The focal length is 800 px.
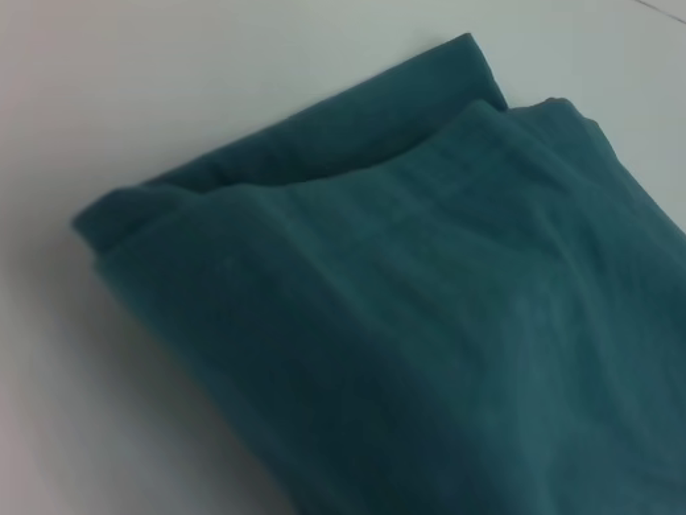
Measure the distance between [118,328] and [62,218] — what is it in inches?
1.14

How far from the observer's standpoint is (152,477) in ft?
0.587

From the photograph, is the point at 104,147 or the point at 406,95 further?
the point at 406,95

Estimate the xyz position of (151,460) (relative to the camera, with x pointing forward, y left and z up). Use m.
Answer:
(0.180, 0.043, -0.045)

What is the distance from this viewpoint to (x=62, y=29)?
0.213 metres

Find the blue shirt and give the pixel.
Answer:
(475, 345)

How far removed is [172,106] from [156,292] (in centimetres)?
6.5

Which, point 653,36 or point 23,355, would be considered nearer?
point 23,355

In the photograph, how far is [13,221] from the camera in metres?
0.183

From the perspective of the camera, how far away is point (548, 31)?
0.414 m

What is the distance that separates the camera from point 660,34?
52.8 cm

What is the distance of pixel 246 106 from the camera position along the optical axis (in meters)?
0.247

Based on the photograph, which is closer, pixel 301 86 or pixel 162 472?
pixel 162 472

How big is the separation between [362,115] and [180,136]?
7.8cm

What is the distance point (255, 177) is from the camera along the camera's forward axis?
0.771 ft

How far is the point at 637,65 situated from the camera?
18.87 inches

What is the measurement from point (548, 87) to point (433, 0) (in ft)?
0.253

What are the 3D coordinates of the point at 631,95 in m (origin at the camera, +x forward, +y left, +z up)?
(0.454, -0.162, 0.091)
